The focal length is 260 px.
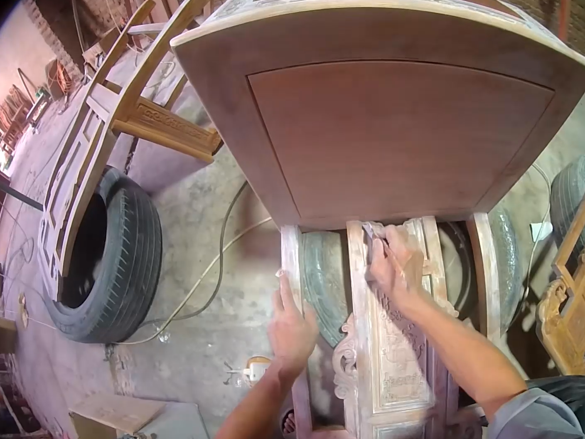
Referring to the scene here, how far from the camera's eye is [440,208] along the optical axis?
424 mm

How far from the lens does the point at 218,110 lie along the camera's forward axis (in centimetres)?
24.0

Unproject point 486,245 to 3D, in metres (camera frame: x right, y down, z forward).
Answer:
(0.372, 0.046, 0.389)

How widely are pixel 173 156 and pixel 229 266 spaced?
49.6 cm

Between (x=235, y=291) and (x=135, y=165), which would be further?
(x=135, y=165)

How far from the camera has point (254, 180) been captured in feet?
1.161

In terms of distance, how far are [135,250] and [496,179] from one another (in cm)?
83.1

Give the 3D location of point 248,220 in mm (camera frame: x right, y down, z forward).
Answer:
(-128, 2, 745)

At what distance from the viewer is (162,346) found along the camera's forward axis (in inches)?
25.70

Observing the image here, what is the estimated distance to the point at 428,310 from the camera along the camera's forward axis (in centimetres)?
31.3

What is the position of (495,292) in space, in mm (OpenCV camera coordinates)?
(381, 136, 358)

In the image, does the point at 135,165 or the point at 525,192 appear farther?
the point at 135,165

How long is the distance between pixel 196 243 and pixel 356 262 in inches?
20.13

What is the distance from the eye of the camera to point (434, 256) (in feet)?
1.339

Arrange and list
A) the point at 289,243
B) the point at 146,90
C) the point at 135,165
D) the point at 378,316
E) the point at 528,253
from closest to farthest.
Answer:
the point at 378,316 → the point at 289,243 → the point at 528,253 → the point at 135,165 → the point at 146,90

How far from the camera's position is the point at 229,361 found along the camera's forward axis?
23.95 inches

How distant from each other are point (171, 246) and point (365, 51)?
2.510ft

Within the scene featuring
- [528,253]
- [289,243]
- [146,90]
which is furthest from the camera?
[146,90]

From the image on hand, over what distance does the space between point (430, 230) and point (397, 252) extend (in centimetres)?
12.7

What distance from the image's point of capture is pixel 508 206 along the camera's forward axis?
62.3cm

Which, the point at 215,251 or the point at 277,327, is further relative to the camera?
the point at 215,251

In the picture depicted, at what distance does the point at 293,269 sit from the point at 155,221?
0.528 metres

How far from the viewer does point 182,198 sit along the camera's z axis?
32.03 inches
